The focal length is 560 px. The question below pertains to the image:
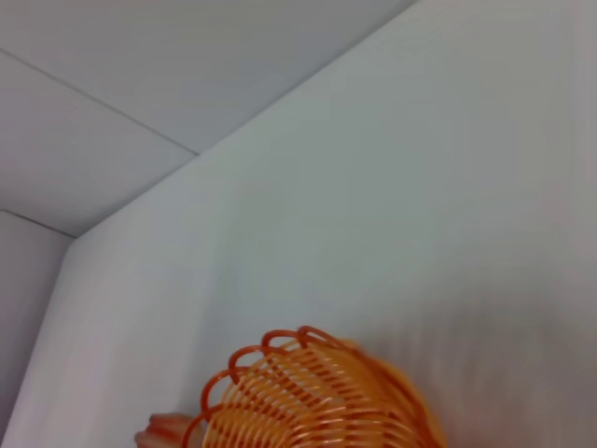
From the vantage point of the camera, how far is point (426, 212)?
1.083ft

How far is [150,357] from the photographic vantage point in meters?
0.550

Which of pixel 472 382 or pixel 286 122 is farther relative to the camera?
pixel 286 122

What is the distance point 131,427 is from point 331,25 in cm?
39.4

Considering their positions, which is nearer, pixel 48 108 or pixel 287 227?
pixel 287 227

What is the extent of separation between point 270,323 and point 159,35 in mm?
263

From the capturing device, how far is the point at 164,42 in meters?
0.491

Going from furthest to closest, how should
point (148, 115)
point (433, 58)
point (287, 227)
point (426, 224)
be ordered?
1. point (148, 115)
2. point (287, 227)
3. point (433, 58)
4. point (426, 224)

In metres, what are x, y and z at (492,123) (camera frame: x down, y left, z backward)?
(-0.057, -0.105, -0.318)

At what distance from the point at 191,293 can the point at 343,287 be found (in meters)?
0.217

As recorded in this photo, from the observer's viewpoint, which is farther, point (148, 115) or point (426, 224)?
point (148, 115)

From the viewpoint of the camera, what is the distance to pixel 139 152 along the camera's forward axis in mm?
678

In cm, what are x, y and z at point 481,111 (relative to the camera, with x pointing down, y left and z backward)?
(-6.6, -10.2, -32.8)

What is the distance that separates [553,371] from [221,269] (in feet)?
1.061

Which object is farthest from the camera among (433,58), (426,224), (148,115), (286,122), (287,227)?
(148,115)

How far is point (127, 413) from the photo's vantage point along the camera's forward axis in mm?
542

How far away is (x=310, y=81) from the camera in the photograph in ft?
1.666

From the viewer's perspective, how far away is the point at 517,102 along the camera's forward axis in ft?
1.016

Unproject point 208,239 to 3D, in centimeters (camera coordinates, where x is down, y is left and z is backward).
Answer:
(1.4, 9.4, -55.1)

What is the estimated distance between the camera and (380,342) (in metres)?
0.319

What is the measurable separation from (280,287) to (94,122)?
13.44 inches

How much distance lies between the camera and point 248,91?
538 millimetres

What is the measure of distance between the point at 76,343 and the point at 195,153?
11.87 inches
